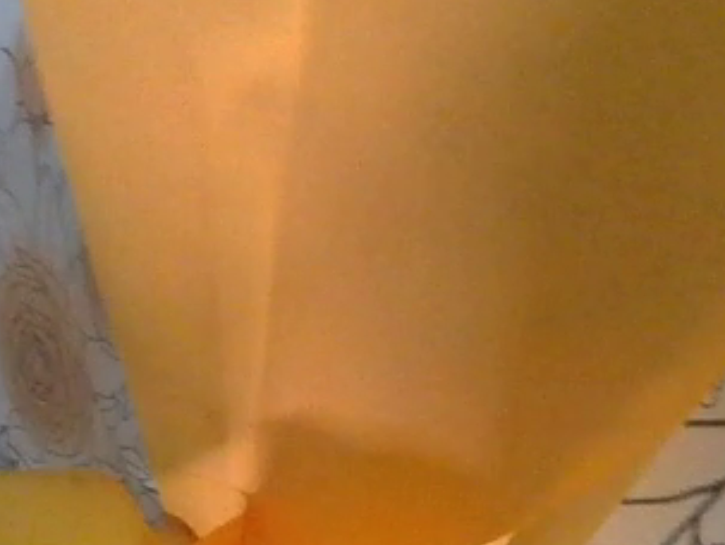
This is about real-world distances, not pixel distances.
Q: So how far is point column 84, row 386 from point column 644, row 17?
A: 5.0 inches
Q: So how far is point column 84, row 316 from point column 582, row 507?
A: 4.0 inches
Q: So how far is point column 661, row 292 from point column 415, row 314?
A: 1.0 inches
